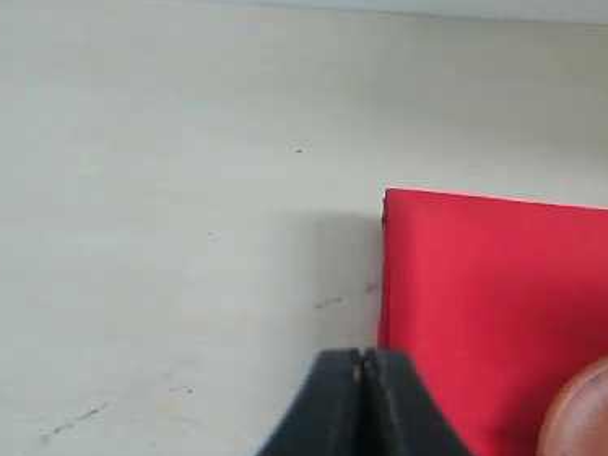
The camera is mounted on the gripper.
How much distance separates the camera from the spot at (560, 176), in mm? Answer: 473mm
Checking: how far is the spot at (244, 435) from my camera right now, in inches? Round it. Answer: 13in
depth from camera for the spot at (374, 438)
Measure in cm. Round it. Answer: 9cm
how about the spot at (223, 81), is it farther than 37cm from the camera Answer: Yes
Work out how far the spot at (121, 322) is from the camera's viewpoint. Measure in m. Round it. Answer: 0.38m
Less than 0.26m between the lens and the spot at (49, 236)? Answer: No
